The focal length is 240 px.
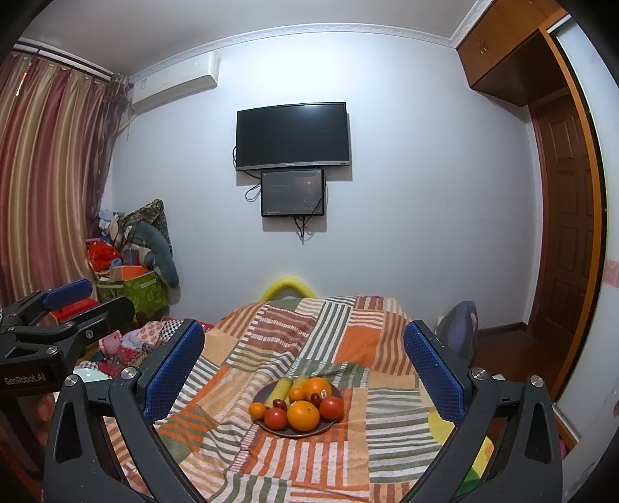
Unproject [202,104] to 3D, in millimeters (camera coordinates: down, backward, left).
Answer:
(-1175, -1456, 771)

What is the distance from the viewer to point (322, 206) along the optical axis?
4.648 feet

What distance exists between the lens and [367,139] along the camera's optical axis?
1.389 meters

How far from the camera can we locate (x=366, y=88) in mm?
1321

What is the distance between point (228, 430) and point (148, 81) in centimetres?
237.4

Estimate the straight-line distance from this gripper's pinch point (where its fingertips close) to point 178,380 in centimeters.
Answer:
7.3

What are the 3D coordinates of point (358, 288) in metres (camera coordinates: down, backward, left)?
(0.209, -1.555, -0.374)

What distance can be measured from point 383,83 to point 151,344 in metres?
2.119

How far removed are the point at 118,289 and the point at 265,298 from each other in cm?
104.8

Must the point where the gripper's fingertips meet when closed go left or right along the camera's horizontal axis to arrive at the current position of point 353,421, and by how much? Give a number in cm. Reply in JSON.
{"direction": "right", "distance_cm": 9.8}

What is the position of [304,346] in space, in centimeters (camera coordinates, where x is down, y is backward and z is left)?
(27.1, -68.6, -0.8)

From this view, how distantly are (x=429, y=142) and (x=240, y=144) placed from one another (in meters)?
1.281

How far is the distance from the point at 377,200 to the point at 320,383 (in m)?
1.257

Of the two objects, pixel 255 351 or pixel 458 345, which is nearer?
pixel 255 351

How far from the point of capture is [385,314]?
2.609 feet

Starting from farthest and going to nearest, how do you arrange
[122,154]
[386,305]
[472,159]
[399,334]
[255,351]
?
[122,154], [472,159], [386,305], [399,334], [255,351]

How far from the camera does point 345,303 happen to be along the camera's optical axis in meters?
0.874

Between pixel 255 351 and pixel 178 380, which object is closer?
pixel 178 380

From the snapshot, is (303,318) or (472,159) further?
(472,159)

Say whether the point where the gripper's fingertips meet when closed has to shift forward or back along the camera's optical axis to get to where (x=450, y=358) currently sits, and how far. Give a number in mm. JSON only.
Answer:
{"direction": "back", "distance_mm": 48}

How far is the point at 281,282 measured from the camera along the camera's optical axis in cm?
157.0

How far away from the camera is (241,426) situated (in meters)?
0.371

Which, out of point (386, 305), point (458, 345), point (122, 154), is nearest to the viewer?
point (386, 305)

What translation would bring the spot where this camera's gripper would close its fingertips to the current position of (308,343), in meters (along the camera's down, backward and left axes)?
(0.228, -0.567, -0.017)

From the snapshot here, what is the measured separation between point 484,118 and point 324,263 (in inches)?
68.50

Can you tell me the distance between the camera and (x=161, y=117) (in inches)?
59.13

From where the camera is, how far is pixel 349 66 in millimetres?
1300
